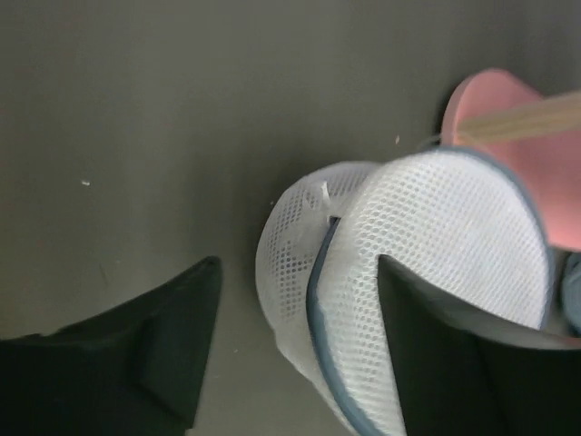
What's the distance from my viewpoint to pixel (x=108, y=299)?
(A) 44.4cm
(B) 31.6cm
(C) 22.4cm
(C)
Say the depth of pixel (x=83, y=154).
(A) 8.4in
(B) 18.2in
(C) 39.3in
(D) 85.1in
(A)
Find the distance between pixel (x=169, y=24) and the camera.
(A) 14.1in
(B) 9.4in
(B)
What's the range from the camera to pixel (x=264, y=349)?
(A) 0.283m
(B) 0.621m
(A)
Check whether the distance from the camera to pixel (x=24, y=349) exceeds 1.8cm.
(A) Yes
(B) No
(A)
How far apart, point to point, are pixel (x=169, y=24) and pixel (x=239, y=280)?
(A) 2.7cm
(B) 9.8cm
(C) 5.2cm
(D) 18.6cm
(D)
